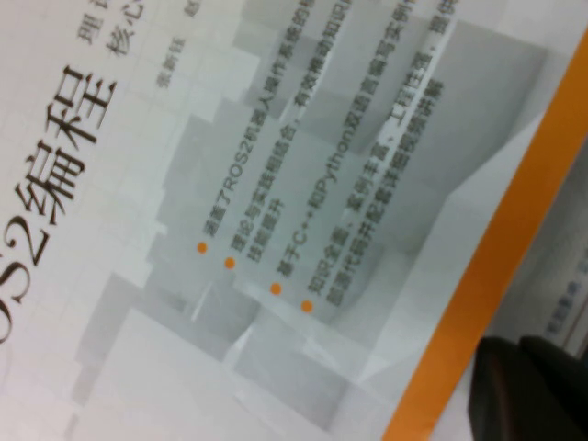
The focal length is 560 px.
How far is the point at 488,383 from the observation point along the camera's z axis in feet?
0.347

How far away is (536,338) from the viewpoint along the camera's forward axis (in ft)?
0.384

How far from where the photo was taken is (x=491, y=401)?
0.102 metres

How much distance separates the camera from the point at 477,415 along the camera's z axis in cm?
11.4

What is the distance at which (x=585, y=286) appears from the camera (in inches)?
4.77

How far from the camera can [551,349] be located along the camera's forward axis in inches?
4.27

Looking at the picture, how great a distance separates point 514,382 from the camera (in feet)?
0.311

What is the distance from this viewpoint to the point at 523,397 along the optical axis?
0.090 metres
